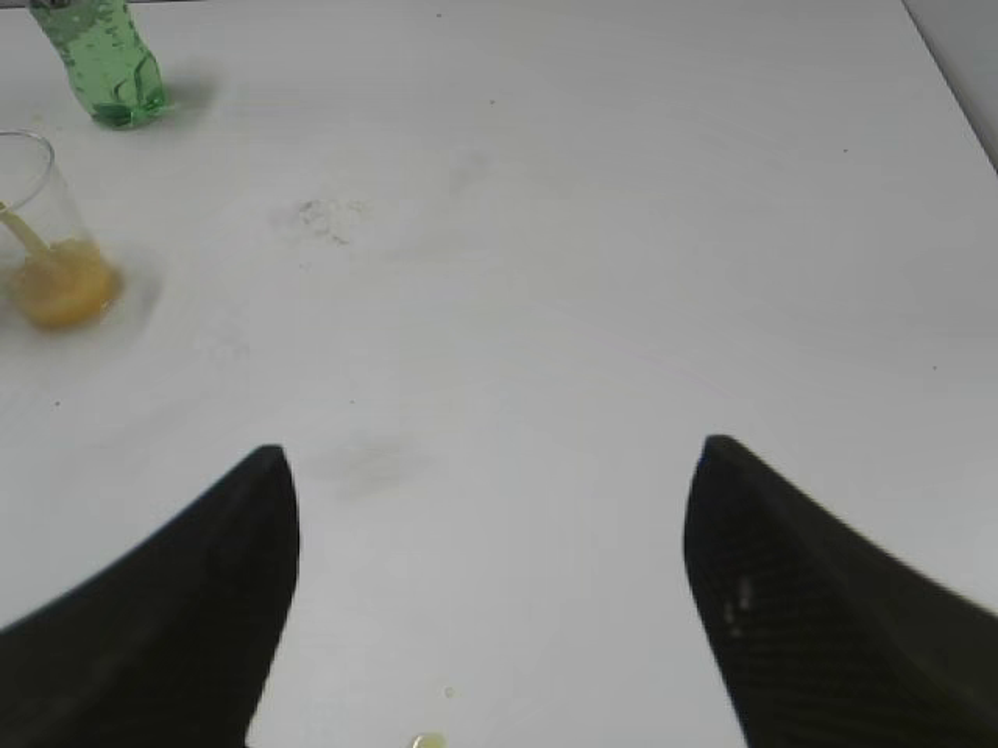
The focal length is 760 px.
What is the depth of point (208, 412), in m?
0.40
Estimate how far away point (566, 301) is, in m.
0.43
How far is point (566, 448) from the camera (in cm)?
37.6
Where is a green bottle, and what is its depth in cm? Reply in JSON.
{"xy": [113, 69], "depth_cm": 52.5}
